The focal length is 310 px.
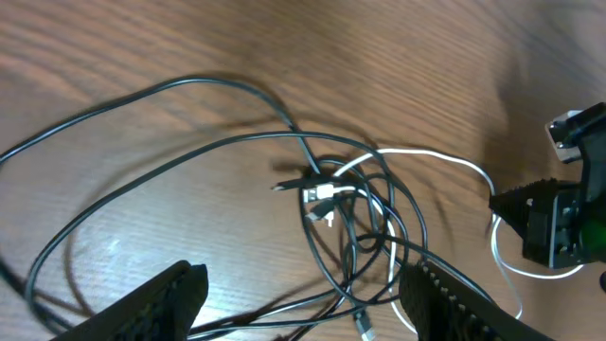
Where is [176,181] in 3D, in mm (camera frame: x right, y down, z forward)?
(-102, 8, 243)

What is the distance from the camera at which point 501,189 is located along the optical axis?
0.358 meters

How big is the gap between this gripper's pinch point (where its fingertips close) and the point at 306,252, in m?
0.193

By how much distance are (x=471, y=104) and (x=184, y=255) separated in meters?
0.321

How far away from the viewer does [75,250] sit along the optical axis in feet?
0.736

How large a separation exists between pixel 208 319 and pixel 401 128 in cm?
24.9

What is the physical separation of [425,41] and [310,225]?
21.5 centimetres

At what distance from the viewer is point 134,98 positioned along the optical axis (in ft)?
0.743

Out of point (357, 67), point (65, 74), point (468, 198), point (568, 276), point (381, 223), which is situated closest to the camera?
point (65, 74)

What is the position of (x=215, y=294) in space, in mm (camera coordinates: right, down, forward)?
(-76, 105, 261)

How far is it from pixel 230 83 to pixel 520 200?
0.978 feet

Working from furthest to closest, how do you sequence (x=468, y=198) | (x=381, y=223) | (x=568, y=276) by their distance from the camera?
(x=568, y=276) → (x=468, y=198) → (x=381, y=223)

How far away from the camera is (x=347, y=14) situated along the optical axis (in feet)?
0.905

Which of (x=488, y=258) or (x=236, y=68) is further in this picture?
(x=488, y=258)

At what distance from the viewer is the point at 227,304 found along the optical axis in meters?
0.265

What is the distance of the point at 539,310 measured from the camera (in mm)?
400

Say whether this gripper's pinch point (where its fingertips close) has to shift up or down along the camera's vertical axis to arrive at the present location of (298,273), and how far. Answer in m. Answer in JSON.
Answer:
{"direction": "down", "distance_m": 0.061}

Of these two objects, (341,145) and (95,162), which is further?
(341,145)

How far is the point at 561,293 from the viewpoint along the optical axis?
1.351 feet

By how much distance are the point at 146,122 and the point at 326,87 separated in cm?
15.1

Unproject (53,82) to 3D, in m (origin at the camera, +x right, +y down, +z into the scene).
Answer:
(-0.174, -0.061, 0.211)

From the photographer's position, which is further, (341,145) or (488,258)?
(488,258)

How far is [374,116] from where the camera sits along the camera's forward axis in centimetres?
29.4

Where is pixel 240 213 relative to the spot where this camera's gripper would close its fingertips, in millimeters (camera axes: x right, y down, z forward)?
(-54, 2, 166)

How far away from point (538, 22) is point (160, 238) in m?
0.458

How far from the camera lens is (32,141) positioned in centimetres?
20.8

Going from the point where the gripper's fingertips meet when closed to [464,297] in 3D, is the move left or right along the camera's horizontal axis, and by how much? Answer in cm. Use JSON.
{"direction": "right", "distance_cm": 3.7}
